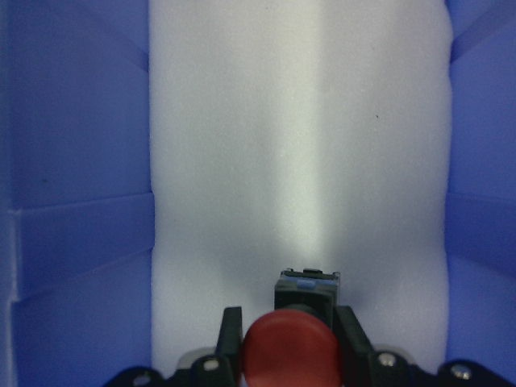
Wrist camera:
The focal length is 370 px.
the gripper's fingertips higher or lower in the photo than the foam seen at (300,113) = lower
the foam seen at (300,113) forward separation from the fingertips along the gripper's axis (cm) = 7
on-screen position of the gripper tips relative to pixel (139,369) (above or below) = above
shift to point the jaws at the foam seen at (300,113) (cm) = right 1; up 10
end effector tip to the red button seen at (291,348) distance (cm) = 2
